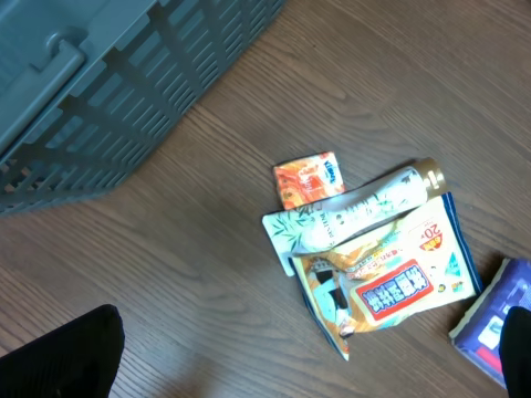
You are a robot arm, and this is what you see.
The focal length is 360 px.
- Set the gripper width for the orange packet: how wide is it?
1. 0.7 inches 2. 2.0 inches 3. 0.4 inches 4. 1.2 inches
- 2
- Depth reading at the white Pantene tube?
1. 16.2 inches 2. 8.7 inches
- 1
